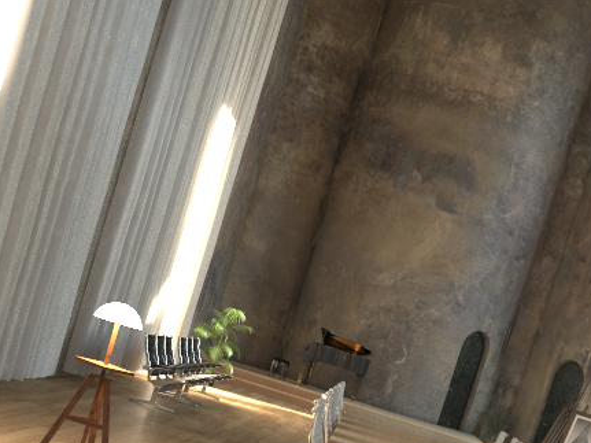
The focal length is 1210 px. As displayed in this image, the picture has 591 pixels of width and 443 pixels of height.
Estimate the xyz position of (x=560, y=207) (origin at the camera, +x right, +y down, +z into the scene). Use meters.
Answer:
(6.12, -0.34, 28.15)

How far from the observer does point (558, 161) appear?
27.6 meters

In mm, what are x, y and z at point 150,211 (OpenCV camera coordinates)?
(-1923, -98, 16608)

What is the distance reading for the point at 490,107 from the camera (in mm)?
26566

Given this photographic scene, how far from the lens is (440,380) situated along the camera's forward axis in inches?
1033

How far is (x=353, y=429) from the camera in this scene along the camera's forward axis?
32.9 feet

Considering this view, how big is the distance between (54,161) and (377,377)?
15.2 metres

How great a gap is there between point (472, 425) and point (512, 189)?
17.5 ft

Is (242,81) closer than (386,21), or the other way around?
(242,81)

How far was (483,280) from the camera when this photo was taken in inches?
1046

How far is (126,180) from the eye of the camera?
1519 centimetres

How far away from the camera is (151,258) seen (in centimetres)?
1769

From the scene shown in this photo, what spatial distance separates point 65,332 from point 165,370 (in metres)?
2.05

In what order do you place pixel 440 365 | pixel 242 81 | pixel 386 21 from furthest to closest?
pixel 386 21 → pixel 440 365 → pixel 242 81

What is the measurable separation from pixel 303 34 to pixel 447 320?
22.4 ft

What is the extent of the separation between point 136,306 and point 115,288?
68.5 inches

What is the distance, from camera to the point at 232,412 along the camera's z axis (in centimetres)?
1747

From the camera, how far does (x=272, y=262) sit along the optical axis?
89.5 ft

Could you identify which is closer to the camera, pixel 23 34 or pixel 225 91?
pixel 23 34

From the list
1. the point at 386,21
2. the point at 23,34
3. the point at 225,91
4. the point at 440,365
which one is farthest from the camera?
the point at 386,21

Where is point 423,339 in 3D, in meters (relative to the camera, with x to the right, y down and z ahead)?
(2.76, 2.52, 26.14)

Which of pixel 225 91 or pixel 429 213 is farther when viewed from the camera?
pixel 429 213

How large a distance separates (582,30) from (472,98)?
3027 mm
